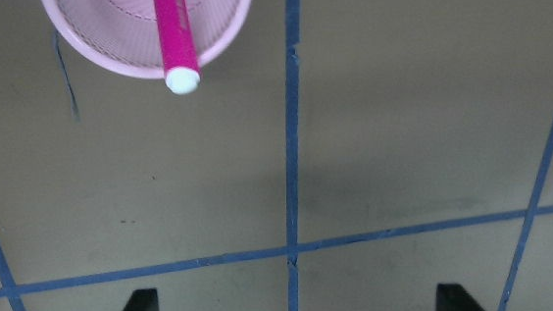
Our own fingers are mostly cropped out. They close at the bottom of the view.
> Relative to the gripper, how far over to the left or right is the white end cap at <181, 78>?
left: 46 mm
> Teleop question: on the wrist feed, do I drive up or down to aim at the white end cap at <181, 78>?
up
